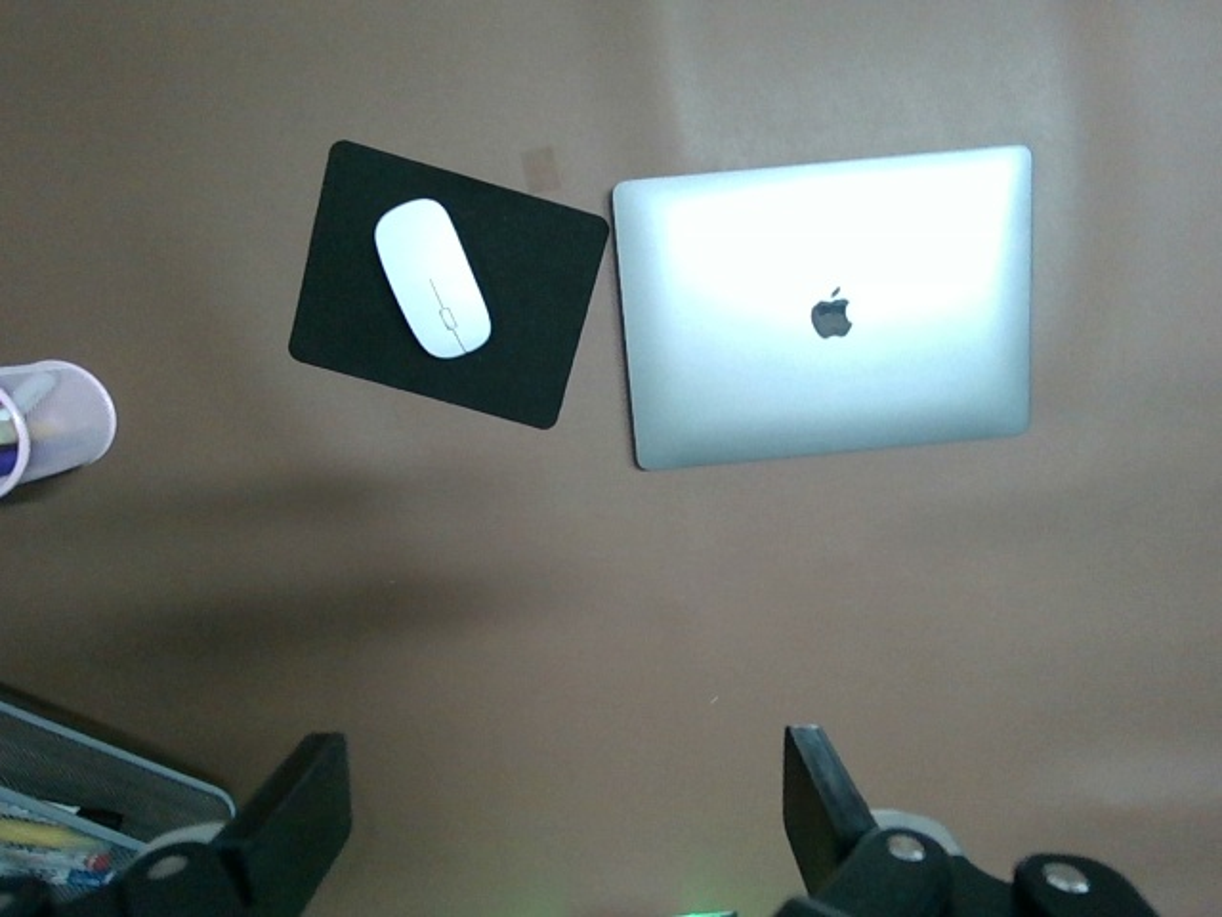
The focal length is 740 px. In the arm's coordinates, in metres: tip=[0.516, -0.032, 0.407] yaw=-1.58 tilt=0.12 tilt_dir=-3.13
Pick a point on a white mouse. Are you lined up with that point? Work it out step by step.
White mouse: at (426, 266)
Where the gripper would land: (601, 435)
Offset right in the image: about -0.119 m
Offset up in the image: about 0.126 m
Image right, in the arm's axes = (cos(yaw), sin(yaw)) = (cos(-1.58), sin(-1.58)) = (-0.009, -1.000)
Image up, in the arm's axes = (-sin(yaw), cos(yaw)) = (1.000, -0.009)
Move = offset right * image right + offset up * image up = -0.119 * (-0.009, -1.000) + 0.126 * (1.000, -0.009) = (0.127, 0.118) m
Goal = tip + move = (0.516, -0.032) + (0.127, 0.118) = (0.643, 0.086) m
Distance to move = sqrt(0.127^2 + 0.118^2) = 0.173 m
Lined up (within 0.02 m)? 0.173 >= 0.02, so no
